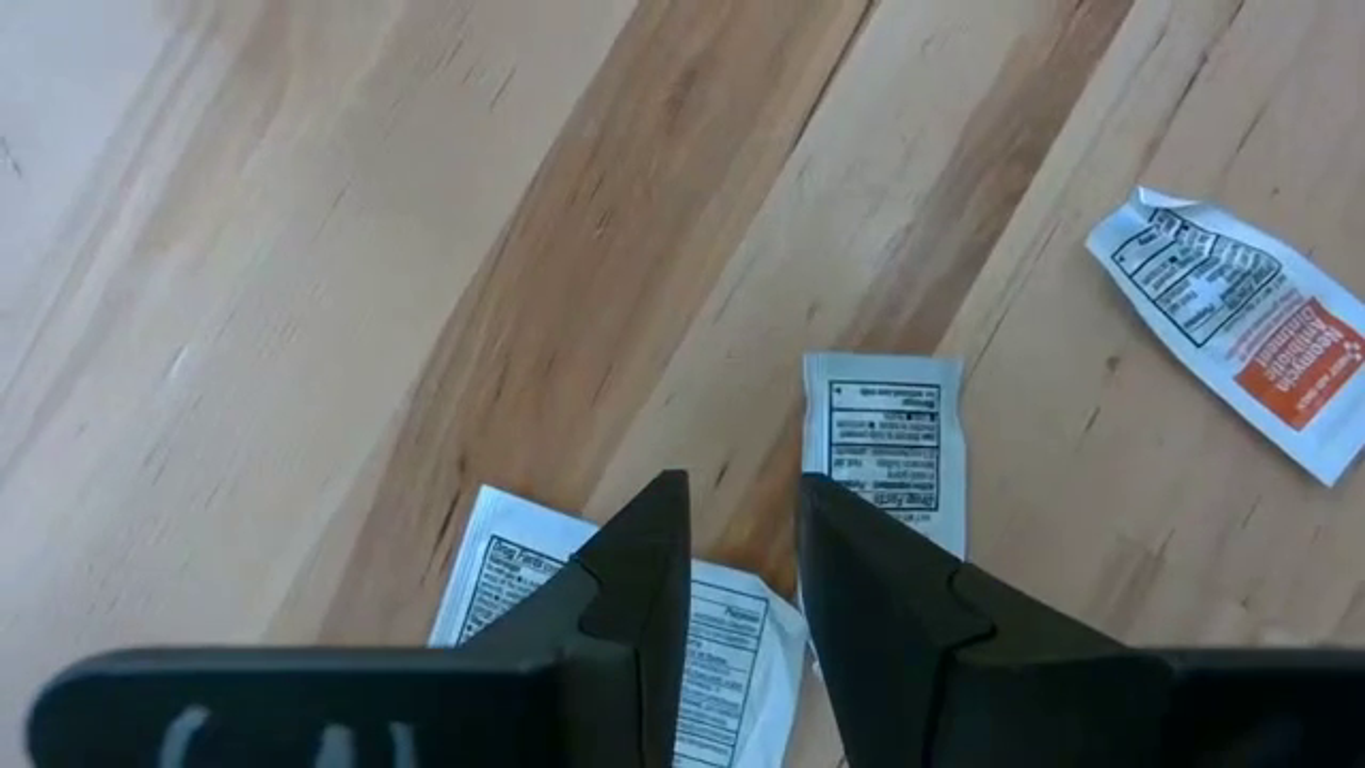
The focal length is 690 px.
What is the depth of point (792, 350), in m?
0.136
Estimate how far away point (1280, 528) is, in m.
0.128
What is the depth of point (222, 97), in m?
0.148
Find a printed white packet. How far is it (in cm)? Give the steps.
Location: (884, 427)
Edges: (803, 455), (965, 455)
Size in pixels = 965 - 803 = 162 px
True size ≈ 3.1 cm
Distance = focal length × true size / size in pixels = 690 × 3.1 / 162 = 13.2 cm
